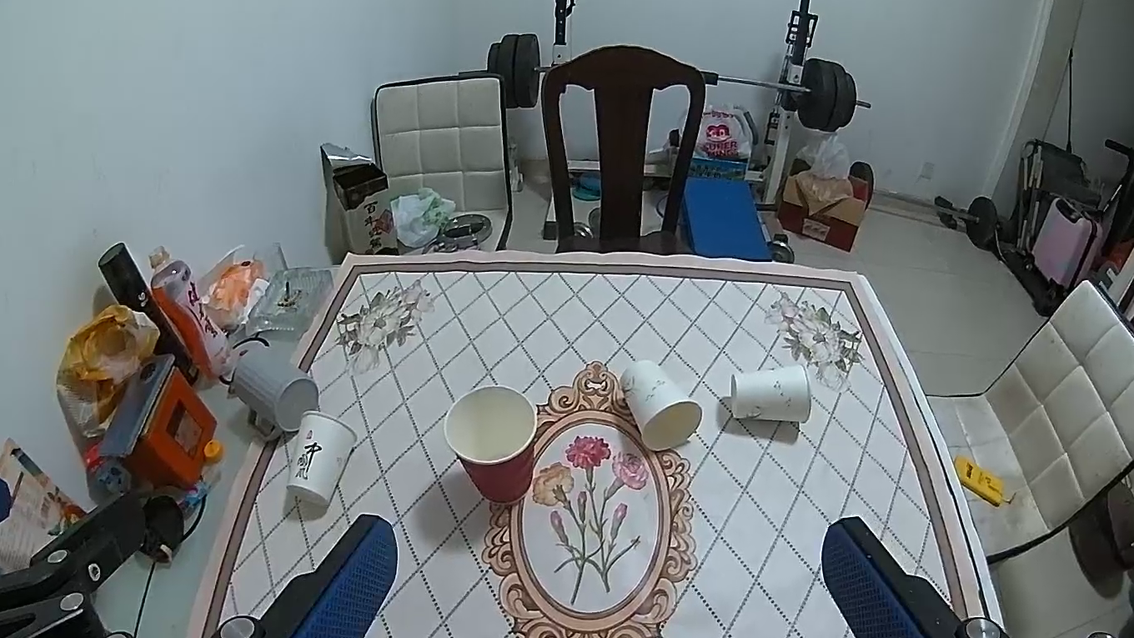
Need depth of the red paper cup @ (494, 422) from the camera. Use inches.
I'd say 19.7 in.
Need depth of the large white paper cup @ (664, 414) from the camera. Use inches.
I'd say 21.9 in.
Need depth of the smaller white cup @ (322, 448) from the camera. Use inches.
I'd say 20.1 in.
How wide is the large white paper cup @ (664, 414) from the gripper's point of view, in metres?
Best guess: 0.061 m.
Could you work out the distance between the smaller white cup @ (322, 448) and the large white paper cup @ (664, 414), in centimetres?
I'd say 38.7 cm.
